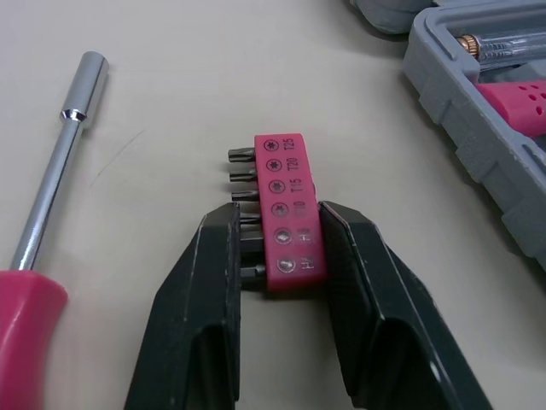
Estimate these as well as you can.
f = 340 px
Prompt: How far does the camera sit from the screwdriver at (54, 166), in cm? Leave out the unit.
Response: 9.6

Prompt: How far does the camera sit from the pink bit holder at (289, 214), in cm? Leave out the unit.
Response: 9.1

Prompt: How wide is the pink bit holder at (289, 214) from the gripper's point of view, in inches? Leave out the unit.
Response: 0.6

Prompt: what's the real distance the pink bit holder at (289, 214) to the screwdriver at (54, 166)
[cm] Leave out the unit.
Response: 7.0

